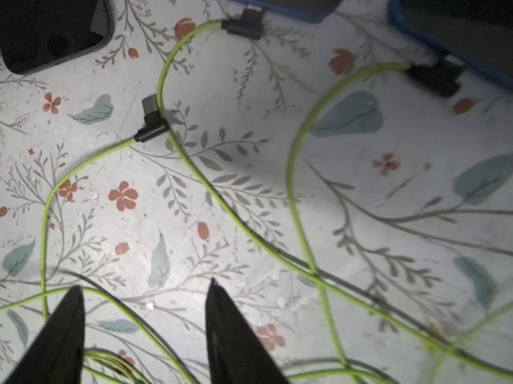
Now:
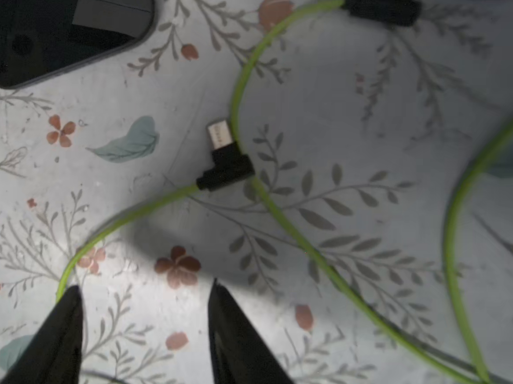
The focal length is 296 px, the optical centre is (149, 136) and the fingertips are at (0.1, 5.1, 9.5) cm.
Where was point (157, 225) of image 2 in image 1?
[111, 167]
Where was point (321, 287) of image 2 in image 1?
[214, 209]
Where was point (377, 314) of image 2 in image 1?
[249, 228]
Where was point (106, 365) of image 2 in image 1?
[75, 266]
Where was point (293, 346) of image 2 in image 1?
[196, 252]
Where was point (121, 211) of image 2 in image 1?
[88, 158]
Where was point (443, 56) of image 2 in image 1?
[283, 59]
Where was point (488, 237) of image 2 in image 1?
[314, 176]
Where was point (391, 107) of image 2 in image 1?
[254, 91]
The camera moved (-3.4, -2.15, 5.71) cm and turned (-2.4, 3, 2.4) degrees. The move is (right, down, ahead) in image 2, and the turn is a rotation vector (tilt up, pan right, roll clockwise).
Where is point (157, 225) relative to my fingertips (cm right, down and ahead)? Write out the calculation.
Match in image 1: (111, 167)
Lens distortion: small
Without the rotation = (111, 167) rotated by (2.4, -3, -2.4) degrees = (96, 157)
Parallax in y = 157 - 225 = -68 px
Pixels from centre = 157 - 136 = 21 px
Depth = (focal length × move down - pixels from centre × move ahead) / parallax = (296 × (-2.15) - 21 × 5.71) / (-68) = (-636.4 - 119.91) / (-68) = -756.31 / (-68) = 11.1 cm
Right of the camera ≈ 0.3 cm
Down from the camera ≈ 3.1 cm
From the fingertips = (right, down, depth) - fingertips = (0.3, 3.1, 11.1) - (0.1, 5.1, 9.5) = (0.2, -2.0, 1.6) cm
If I closed now, would that point be between the fingertips? no
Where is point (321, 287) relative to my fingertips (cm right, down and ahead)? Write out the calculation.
Match in image 1: (214, 209)
Lens distortion: small
Without the rotation = (214, 209) rotated by (2.4, -3, -2.4) degrees = (200, 193)
Parallax in x = 200 - 321 = -121 px
Pixels from centre = 200 - 149 = 51 px
Depth = (focal length × move right - pixels from centre × move ahead) / parallax = (296 × (-3.4) - 51 × 5.71) / (-121) = (-1006.4 - 291.21) / (-121) = -1297.61 / (-121) = 10.7 cm
Right of the camera ≈ 6.2 cm
Down from the camera ≈ 5.1 cm
From the fingertips = (right, down, depth) - fingertips = (6.2, 5.1, 10.7) - (0.1, 5.1, 9.5) = (6.1, 0.0, 1.2) cm
If I closed now, would that point be between the fingertips? no
